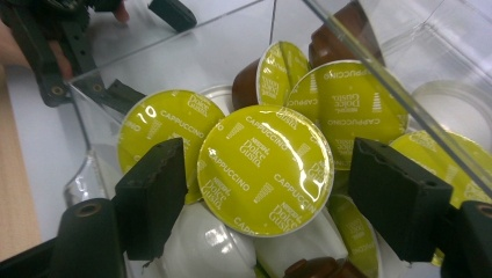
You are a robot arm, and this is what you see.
* **the yellow foil lid located at (265, 161) observed depth:** 0.098 metres
* **grip width for the yellow foil lid located at (265, 161):** 0.052 metres
